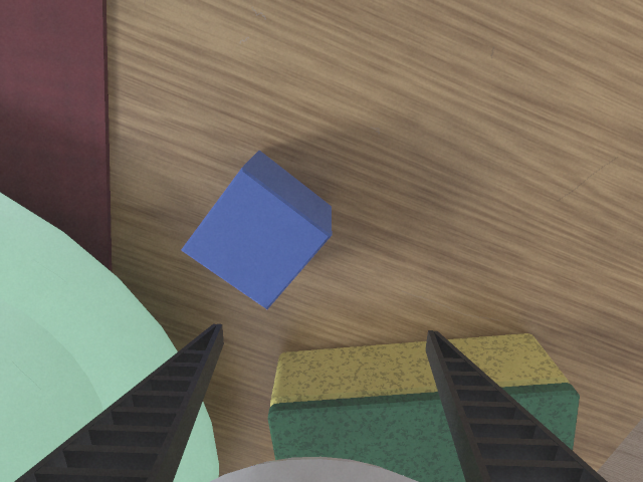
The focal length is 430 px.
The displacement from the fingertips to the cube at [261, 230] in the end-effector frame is 20 mm left, 35 mm up and 6 mm forward.
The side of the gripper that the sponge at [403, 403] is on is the right.
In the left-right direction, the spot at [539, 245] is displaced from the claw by 84 mm right.
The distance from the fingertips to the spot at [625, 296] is 130 mm.
